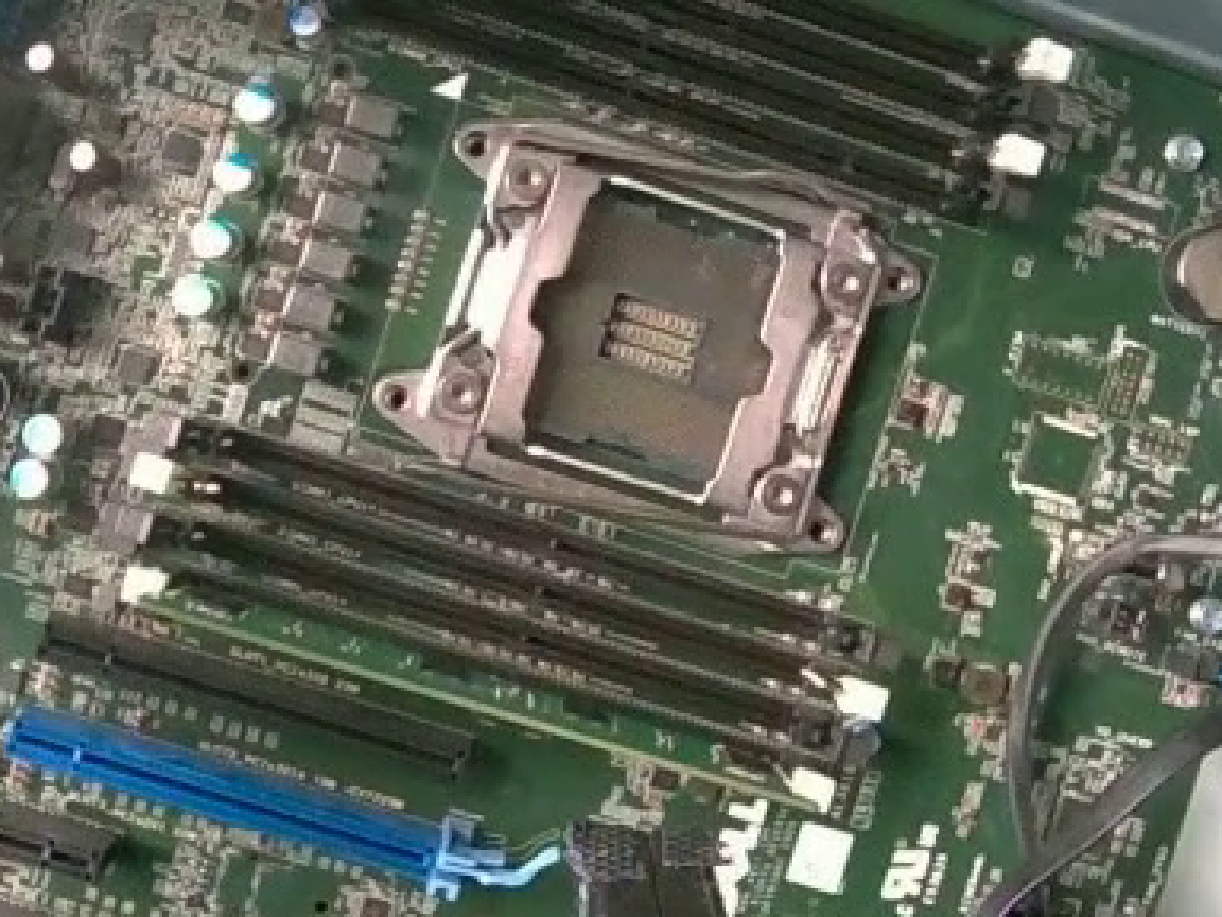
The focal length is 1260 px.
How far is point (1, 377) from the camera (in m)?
0.244
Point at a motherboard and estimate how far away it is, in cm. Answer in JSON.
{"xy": [577, 335], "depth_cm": 26.4}
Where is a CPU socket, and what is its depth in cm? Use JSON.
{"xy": [657, 316], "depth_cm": 26.6}
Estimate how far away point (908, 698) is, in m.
0.270
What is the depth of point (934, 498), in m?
0.270
